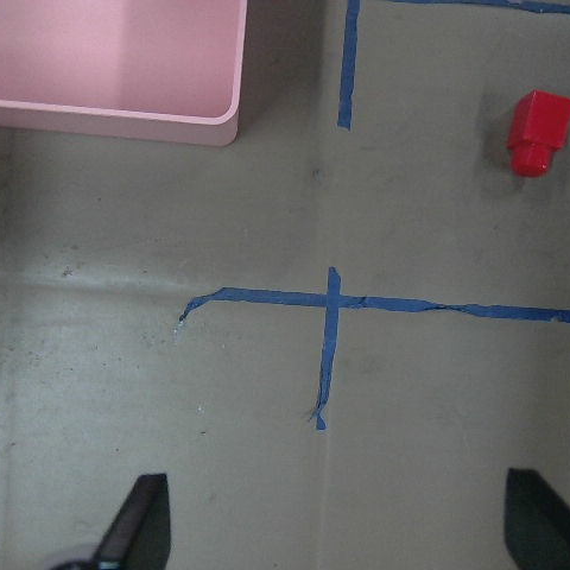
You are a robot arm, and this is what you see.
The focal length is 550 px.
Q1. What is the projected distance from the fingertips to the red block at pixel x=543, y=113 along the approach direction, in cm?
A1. 25.8 cm

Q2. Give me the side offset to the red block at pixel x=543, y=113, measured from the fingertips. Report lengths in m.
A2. Right by 0.168 m

